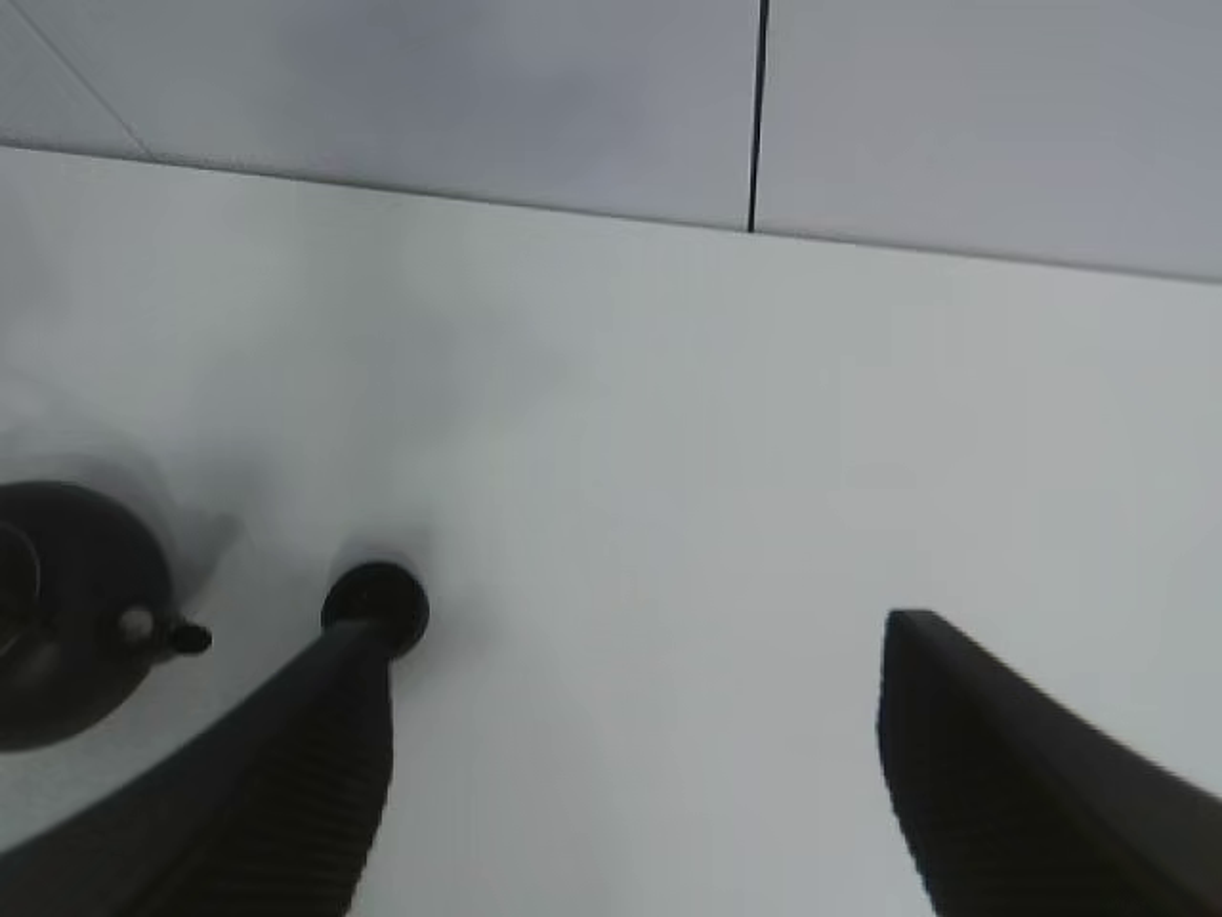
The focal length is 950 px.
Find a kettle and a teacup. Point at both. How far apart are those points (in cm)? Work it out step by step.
Kettle: pixel (58, 619), depth ≈ 42.1 cm
Teacup: pixel (377, 598), depth ≈ 48.1 cm
Offset across the image ≈ 12.4 cm
Depth offset = 48.1 - 42.1 = 6.0 cm
Total distance = √(offset across the image² + depth offset²) = √(12.4² + 6.0²) = 13.8 cm
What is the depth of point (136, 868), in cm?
6.8
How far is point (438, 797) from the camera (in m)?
0.466
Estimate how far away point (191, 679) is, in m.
0.487
